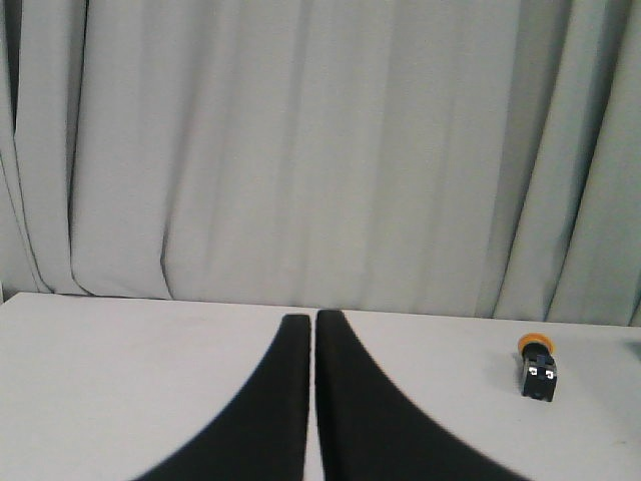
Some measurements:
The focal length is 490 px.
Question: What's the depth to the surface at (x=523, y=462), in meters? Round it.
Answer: 0.43m

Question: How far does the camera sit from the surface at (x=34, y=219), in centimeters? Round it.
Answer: 61cm

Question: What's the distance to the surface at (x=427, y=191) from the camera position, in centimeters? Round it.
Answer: 64cm

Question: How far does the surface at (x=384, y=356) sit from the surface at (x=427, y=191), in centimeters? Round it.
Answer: 22cm

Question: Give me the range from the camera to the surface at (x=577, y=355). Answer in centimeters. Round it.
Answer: 63cm

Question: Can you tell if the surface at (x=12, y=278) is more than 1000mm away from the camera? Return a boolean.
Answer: false

